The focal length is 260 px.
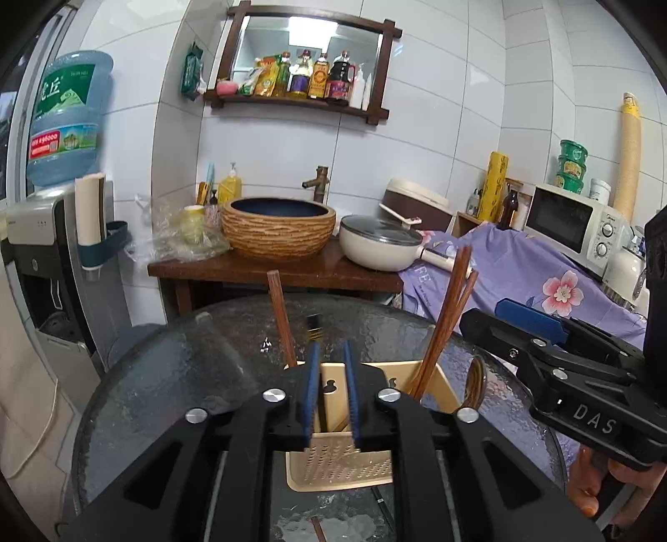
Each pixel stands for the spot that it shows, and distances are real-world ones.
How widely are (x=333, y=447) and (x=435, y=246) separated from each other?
0.80m

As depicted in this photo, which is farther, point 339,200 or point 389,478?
point 339,200

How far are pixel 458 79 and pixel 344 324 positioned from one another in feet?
4.31

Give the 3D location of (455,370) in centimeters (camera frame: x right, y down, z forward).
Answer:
(24.1, 17.8, 44.2)

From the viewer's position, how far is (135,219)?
0.60 metres

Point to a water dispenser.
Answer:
(46,250)

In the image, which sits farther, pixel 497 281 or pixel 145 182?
pixel 497 281

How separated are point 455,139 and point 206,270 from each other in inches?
48.80

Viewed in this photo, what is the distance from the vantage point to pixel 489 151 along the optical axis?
1.08 metres

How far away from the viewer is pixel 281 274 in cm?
70.1

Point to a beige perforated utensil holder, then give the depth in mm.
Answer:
[340,459], 171 mm

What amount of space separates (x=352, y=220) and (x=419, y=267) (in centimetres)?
27.3

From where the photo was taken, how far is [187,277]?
2.177 ft

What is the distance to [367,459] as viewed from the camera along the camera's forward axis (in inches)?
7.02

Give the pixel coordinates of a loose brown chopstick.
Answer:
[319, 530]

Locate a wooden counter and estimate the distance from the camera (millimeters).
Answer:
(243, 268), 694 millimeters

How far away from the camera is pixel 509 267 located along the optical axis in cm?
81.5

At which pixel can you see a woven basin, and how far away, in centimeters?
(277,227), 67.8 centimeters

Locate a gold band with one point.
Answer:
[314, 329]

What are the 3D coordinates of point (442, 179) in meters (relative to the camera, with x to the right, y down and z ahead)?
(0.548, -0.505, 1.126)

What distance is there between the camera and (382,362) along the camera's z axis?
453 millimetres

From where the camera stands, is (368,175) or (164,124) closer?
(164,124)

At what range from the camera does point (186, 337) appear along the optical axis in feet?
1.34
